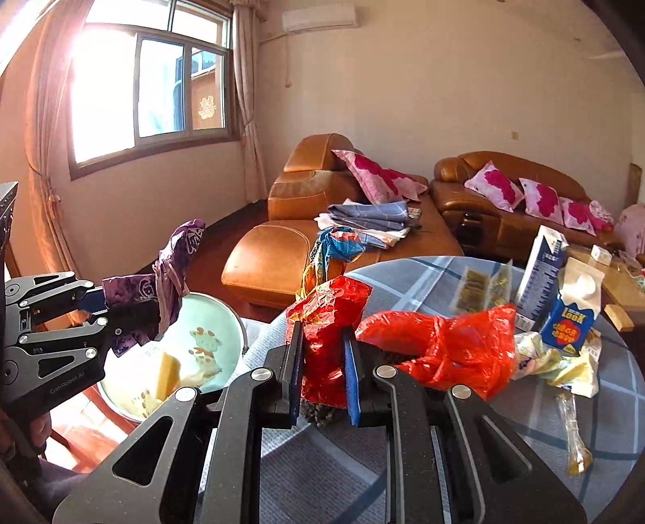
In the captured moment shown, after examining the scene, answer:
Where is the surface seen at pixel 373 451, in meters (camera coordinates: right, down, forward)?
(0.042, 0.143, 0.148)

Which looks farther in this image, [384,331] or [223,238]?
[223,238]

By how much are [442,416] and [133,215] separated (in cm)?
181.3

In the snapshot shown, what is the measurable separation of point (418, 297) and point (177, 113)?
219.2cm

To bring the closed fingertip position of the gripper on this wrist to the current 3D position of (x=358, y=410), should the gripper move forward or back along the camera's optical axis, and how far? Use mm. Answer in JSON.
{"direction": "back", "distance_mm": 62}

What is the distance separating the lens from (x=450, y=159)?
2.00m

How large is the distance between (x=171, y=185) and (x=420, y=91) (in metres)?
2.45

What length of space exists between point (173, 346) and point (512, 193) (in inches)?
93.23

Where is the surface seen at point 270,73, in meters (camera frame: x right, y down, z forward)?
(-0.545, -2.148, 2.165)

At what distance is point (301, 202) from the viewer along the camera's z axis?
4.067 ft

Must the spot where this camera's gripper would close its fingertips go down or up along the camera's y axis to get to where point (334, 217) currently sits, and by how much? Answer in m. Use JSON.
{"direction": "up", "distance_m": 0.230}

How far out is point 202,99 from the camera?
1831 millimetres

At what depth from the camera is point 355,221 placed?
100.3 cm

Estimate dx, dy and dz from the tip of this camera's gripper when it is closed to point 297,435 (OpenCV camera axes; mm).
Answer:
(-17, 94, 27)

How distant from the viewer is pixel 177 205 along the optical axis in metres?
1.69

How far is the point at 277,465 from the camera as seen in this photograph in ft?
0.43

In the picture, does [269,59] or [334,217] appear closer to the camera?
[334,217]

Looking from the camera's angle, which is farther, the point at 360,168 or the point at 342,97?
the point at 342,97

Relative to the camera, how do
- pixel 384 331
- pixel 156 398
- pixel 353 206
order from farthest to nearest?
pixel 353 206 → pixel 156 398 → pixel 384 331

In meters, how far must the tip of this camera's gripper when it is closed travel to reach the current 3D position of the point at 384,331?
0.09

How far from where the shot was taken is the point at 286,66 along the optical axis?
2.09 m

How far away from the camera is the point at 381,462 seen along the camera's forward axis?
0.14m

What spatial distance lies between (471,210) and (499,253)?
41.3 cm

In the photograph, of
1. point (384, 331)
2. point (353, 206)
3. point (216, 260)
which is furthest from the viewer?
point (216, 260)

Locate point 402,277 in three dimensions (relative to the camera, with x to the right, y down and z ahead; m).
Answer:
(0.123, 0.019, 0.352)

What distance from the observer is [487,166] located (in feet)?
5.75

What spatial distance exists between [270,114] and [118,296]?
287.1cm
